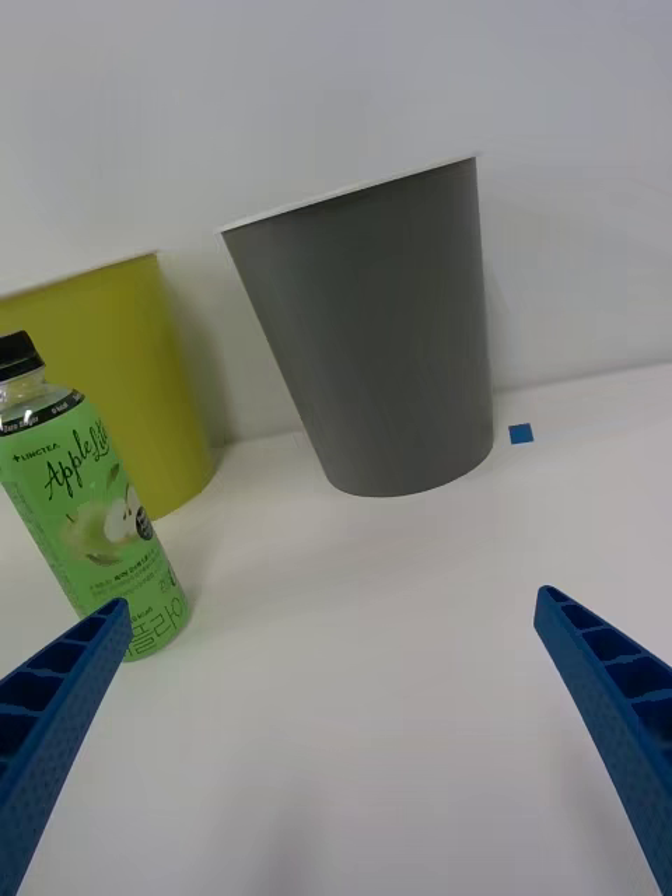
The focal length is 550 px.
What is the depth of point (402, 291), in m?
0.37
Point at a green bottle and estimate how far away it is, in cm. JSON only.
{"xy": [55, 458], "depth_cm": 28.9}
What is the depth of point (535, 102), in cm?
46.0
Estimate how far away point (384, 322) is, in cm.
37.9
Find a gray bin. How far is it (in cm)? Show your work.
Pixel: (378, 328)
Edge pixels: (348, 194), (431, 487)
Size in pixels = √((431 − 348)² + (487 − 194)²) = 305 px
Actual size ≈ 22.6 cm
Distance = focal length × actual size / size in pixels = 550 × 22.6 / 305 = 40.8 cm
